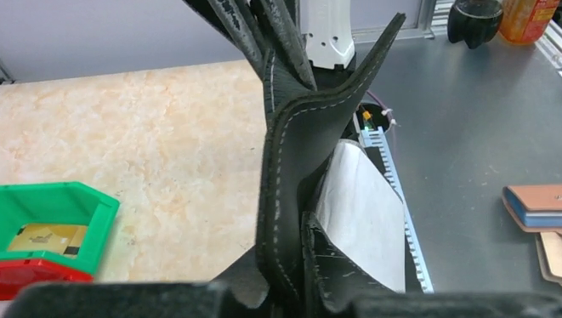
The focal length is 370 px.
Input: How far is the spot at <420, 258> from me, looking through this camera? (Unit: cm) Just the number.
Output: 48.2
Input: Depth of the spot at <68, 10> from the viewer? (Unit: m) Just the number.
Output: 0.819
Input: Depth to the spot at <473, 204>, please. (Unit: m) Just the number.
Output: 0.530
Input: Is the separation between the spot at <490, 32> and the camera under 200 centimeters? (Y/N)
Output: Y.
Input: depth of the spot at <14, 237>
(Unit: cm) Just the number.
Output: 56.4
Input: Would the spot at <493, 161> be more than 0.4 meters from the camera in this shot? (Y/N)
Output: Y.
